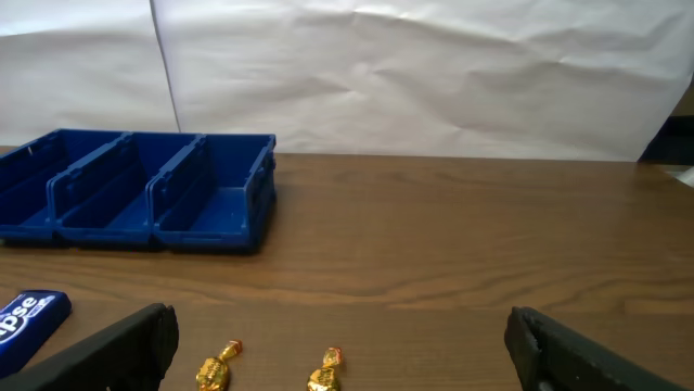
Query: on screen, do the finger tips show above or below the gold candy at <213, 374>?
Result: above
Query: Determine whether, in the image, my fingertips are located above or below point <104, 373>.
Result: above
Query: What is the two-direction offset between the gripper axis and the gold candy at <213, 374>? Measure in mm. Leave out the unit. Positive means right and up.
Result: (-97, -158)
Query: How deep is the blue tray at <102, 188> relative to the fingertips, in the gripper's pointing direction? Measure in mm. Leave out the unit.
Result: 289
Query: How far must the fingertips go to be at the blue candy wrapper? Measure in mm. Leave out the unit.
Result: 311
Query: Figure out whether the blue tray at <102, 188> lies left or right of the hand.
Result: left
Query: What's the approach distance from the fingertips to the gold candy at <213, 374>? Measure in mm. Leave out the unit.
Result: 89
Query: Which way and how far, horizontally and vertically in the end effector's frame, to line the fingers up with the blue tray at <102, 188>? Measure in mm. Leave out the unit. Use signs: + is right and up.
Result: (-288, -110)
